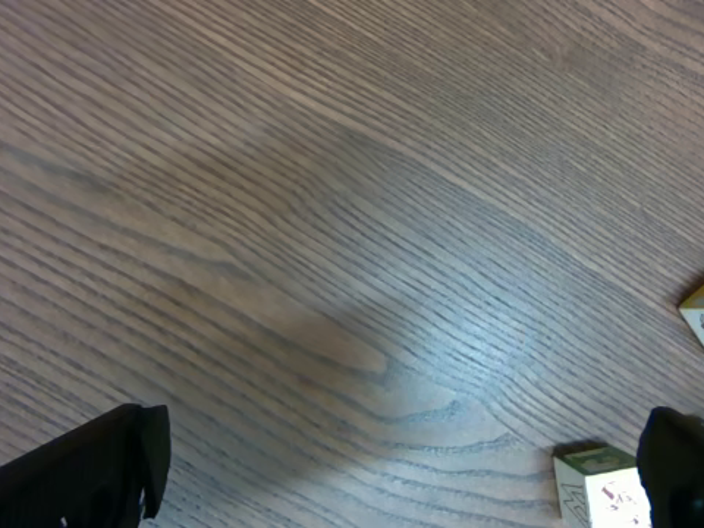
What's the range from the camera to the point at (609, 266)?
It's 23.2 centimeters away.
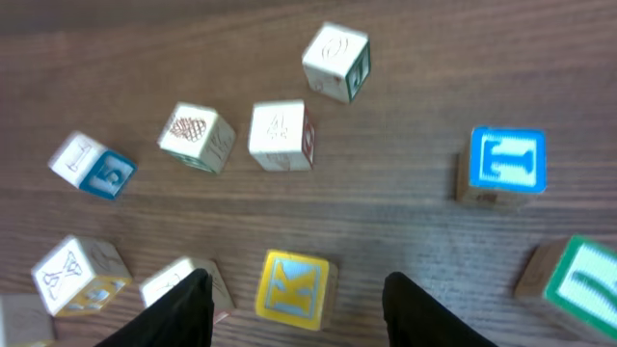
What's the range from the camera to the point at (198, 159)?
It's 18.3 centimeters away.
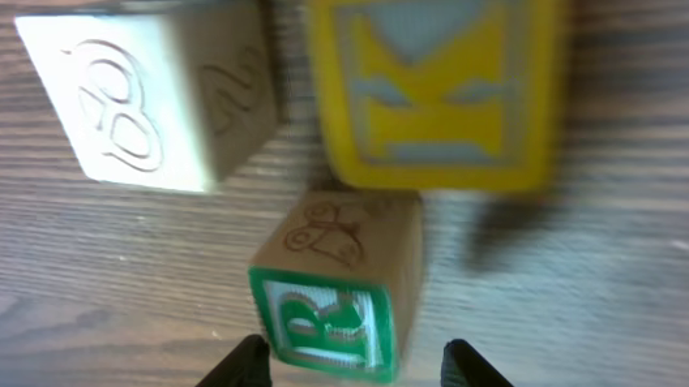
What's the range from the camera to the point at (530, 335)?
It's 10.9 centimeters away.
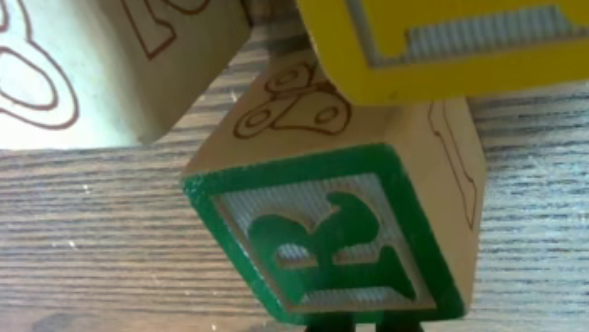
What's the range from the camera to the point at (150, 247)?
It's 13.9 centimeters away.
